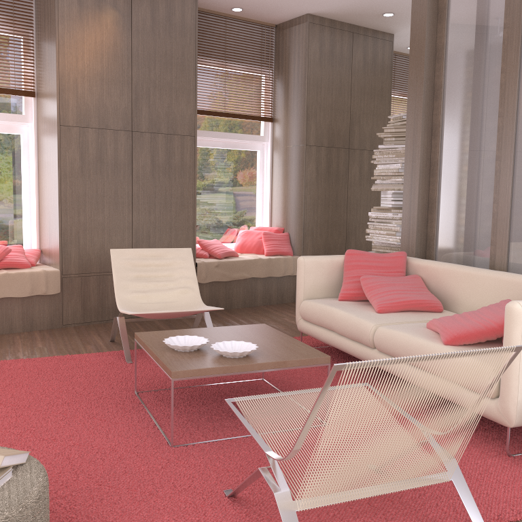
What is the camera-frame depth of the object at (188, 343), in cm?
324.2
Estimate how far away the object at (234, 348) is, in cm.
313.3
